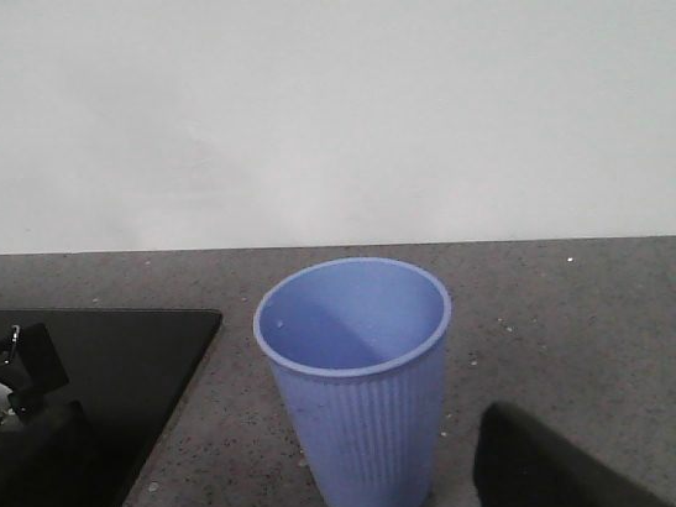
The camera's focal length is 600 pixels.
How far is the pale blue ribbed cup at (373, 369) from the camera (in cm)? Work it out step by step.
Physical size ≈ 11.8 cm
Endpoints: (329, 262), (426, 495)
Apparent size = √((426 - 329)² + (495 - 262)²) = 252 px
Distance = focal length × physical size / apparent size = 600 × 11.8 / 252 = 28.1 cm
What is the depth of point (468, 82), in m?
0.422
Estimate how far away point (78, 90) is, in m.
0.497
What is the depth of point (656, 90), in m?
0.397
